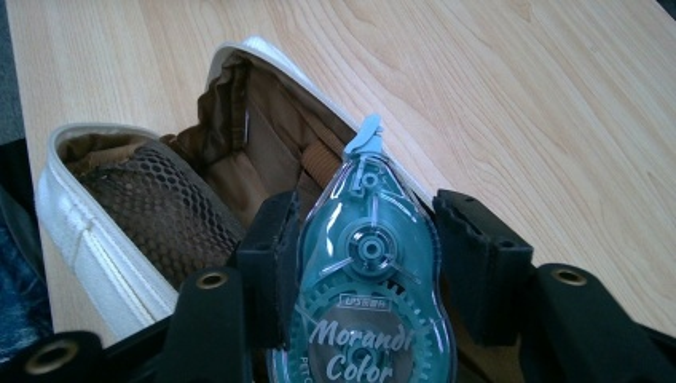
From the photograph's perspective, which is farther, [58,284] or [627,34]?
[627,34]

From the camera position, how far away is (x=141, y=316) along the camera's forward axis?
0.095m

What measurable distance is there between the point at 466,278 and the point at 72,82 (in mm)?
269

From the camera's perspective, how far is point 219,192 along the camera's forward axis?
0.689ft

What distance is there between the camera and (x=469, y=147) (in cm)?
26.1

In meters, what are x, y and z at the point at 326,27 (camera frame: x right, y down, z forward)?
(-0.009, -0.136, 0.286)

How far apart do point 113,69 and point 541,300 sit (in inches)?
10.94

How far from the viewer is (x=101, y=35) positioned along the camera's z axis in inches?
9.66

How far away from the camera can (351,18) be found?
29.5 cm

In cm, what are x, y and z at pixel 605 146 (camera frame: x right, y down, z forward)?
(22.3, -3.9, 28.5)

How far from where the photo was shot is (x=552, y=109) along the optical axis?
0.291 m

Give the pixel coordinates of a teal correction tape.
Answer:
(367, 270)

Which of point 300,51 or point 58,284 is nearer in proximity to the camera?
point 58,284

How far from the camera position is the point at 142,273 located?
9.9 centimetres

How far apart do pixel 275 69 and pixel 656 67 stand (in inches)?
15.65

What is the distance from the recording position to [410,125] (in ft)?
0.852

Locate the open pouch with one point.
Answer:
[104, 198]

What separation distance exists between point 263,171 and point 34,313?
14.3 centimetres

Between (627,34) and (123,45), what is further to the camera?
(627,34)
